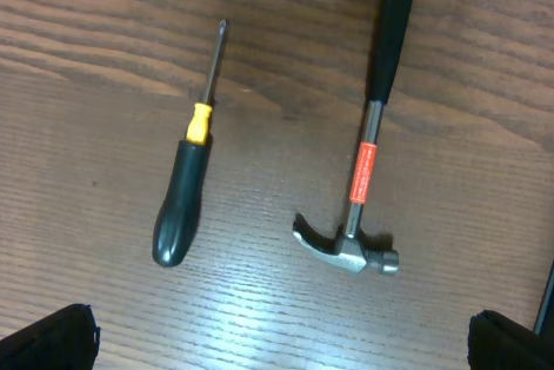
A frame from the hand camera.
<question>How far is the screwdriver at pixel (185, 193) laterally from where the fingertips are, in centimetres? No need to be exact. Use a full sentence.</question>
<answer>To line the gripper up with the screwdriver at pixel (185, 193), it needs to move 6 centimetres to the left.</answer>
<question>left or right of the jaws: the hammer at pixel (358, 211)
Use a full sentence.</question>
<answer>In this image, the hammer at pixel (358, 211) sits on the gripper's right.</answer>
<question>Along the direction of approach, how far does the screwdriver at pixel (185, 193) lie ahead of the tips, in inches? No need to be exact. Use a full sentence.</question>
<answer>To be level with the screwdriver at pixel (185, 193), the gripper must still advance 5 inches.</answer>
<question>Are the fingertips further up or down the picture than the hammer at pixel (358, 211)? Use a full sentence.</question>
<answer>The fingertips are further down in the picture.</answer>
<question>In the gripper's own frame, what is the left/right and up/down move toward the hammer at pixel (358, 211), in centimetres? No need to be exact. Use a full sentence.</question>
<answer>The sideways and vertical offset from the gripper's axis to the hammer at pixel (358, 211) is 4 centimetres to the right and 4 centimetres down.</answer>
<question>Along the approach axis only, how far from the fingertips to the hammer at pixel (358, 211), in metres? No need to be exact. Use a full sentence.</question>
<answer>In the gripper's forward direction, the gap from the tips to the hammer at pixel (358, 211) measures 0.13 metres.</answer>
